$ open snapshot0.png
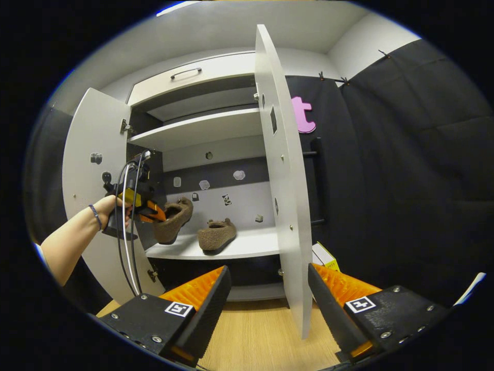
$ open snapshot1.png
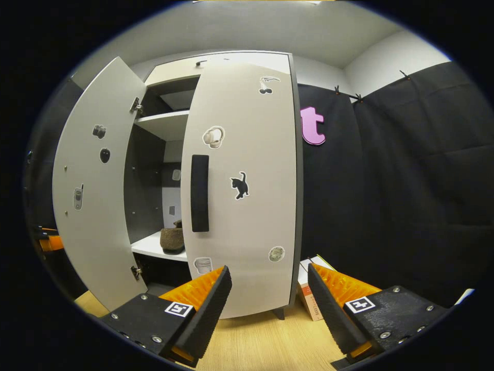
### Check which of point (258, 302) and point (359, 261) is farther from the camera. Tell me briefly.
Point (359, 261) is farther.

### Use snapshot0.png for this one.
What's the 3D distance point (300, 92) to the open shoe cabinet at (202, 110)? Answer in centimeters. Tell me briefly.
It comes to 66.7 centimeters.

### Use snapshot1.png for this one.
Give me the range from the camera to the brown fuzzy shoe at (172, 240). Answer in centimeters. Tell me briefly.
40.7 centimeters from the camera.

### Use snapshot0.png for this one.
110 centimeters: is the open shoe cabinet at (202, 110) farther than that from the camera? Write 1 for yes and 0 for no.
0

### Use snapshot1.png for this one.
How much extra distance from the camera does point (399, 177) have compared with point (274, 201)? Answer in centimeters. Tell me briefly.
28.9 centimeters more distance.

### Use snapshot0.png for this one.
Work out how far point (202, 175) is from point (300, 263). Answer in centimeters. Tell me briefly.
My estimate is 65.5 centimeters.

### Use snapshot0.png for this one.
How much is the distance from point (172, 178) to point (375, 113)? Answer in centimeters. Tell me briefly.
About 128.1 centimeters, straight-line.

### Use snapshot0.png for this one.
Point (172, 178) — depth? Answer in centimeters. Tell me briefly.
76.1 centimeters from the camera.

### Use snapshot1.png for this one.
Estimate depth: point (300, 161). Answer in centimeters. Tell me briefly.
Estimated at 37.4 centimeters.

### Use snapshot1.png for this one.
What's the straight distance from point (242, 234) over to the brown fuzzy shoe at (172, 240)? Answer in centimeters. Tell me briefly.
It's about 22.0 centimeters.

